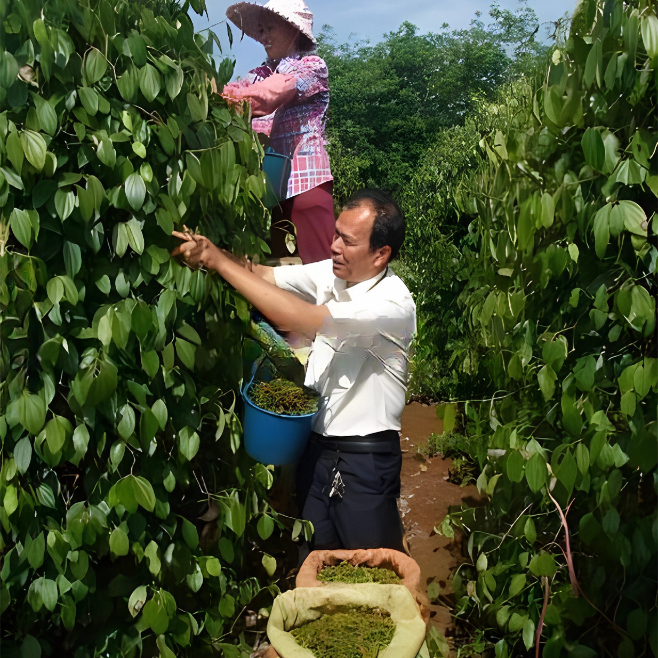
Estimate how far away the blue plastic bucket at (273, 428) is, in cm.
189.5
